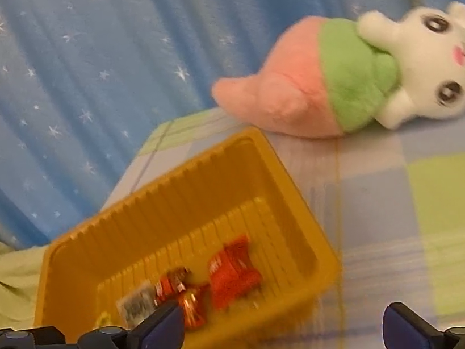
Measured from the camera, the orange tray is 44.0 centimeters away.
Along the camera's viewing axis, the small red candy located at (233, 275) is 35.4 centimeters out.
Measured in 3D, the distance from the small red candy located at (233, 275) to the orange tray located at (235, 190) is 11.4 centimeters.
The span of the small red candy located at (233, 275) from edge to edge is 3.9 centimeters.
